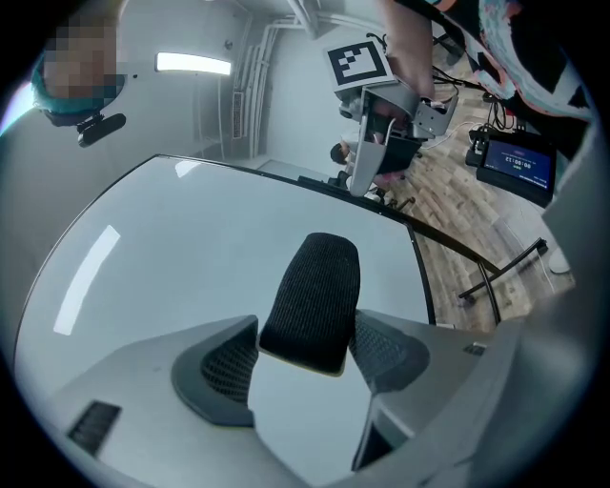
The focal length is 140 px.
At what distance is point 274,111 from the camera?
2225 millimetres

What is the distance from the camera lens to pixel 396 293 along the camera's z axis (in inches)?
7.98

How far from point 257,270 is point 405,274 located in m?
0.253

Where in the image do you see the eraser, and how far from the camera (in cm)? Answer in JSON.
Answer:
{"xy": [312, 295], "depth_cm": 9.8}

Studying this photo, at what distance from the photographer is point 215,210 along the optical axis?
23.2 centimetres

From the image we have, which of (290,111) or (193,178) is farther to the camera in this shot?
(290,111)

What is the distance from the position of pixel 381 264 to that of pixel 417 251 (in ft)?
0.407

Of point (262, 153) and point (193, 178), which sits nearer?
point (193, 178)

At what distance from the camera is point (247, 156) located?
9.180 ft

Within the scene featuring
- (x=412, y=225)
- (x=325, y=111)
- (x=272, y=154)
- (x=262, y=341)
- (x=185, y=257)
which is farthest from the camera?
(x=272, y=154)

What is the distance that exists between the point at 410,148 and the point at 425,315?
261mm

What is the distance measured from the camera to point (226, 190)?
27.1cm

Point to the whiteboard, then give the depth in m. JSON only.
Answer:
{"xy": [171, 257], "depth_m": 0.160}

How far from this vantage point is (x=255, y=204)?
26.1 cm

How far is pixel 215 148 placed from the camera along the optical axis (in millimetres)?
2359

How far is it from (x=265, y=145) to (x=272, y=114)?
0.678 meters

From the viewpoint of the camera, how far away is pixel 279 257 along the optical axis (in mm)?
202

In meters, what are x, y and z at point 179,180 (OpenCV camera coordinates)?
(-0.297, -0.149, 0.263)

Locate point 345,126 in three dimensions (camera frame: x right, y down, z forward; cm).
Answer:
(75.8, -214.9, 216.3)
